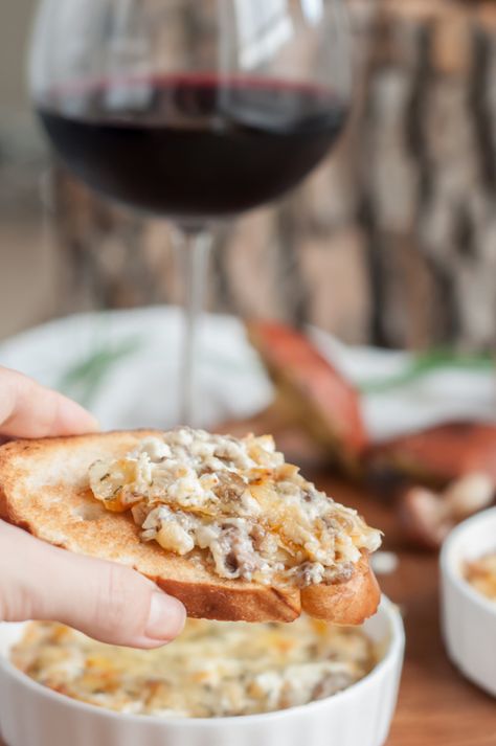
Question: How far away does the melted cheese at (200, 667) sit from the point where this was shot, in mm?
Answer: 486 millimetres

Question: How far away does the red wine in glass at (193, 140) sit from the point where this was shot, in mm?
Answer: 575 millimetres

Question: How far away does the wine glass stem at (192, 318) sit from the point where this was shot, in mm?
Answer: 626 millimetres

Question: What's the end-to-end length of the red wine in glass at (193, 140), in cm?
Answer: 8.8 centimetres

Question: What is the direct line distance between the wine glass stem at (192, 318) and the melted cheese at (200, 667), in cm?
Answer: 16.8 centimetres

